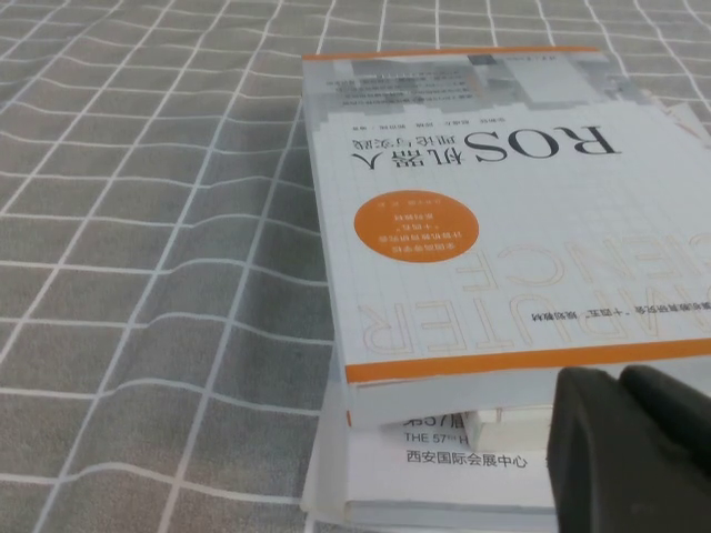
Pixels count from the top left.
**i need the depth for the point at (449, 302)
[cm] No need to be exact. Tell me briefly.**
Measured from the camera, the point at (449, 302) is 24 cm away.

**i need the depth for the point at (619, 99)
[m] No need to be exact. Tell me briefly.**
In this image, the depth of the point at (619, 99) is roughly 0.37 m.

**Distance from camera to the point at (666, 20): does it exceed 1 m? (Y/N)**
N

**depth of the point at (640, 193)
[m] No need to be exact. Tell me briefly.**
The distance from the camera to the point at (640, 193) is 0.30 m.

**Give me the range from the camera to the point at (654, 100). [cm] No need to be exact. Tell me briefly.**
The point at (654, 100) lies at roughly 37 cm from the camera.

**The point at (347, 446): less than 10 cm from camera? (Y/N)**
N

